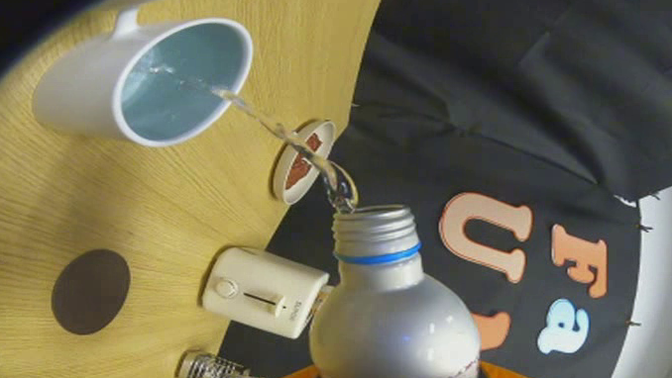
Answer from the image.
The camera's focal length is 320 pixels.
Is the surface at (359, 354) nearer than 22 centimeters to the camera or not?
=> Yes
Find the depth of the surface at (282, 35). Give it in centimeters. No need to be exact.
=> The camera is 37 centimeters from the surface at (282, 35).
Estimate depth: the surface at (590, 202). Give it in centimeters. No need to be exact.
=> The depth is 94 centimeters.
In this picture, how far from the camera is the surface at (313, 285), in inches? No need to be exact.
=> Roughly 20 inches from the viewpoint.
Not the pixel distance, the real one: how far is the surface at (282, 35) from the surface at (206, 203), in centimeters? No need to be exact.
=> Just about 26 centimeters.
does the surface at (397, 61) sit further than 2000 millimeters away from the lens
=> No
